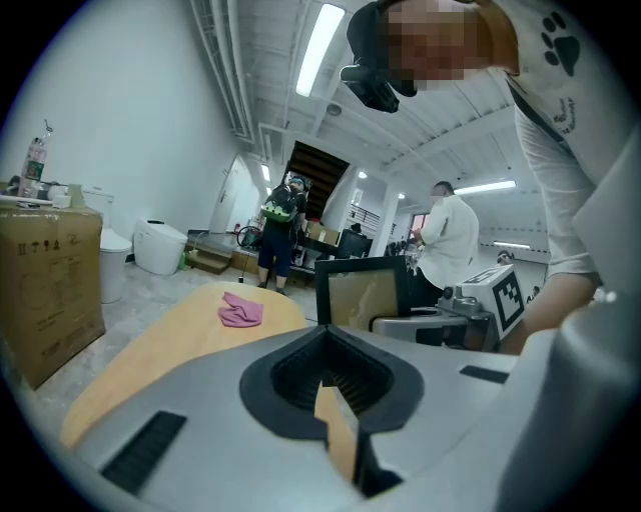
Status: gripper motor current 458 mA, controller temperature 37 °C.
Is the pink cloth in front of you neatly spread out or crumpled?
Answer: The pink cloth is crumpled.
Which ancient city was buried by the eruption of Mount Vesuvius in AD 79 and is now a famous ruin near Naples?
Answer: That city was Pompeii.
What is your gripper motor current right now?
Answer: My gripper motor current is 458 mA.
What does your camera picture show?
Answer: It shows a wide-angle view of a workshop-like room with people, a wooden surface holding a pink cloth, a large cardboard box and some white toilets.
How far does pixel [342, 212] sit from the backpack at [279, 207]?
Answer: 186 centimetres.
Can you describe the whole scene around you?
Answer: I'm in a bright indoor space with white walls, exposed pipes and long ceiling lights, and there are several people around. A light wooden surface with a pink cloth on it is in front of me, with a big cardboard box and white toilets off to the left. A person in a white top leans in close on the right, near a device with a black-and-white square marker.
